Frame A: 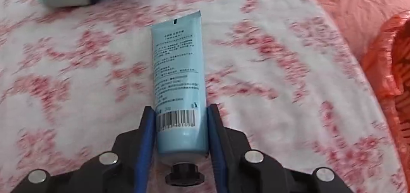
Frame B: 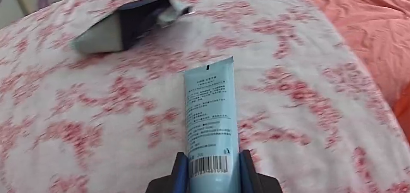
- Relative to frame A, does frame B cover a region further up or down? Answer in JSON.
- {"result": "up"}
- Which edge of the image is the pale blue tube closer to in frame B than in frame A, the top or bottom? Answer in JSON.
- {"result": "bottom"}
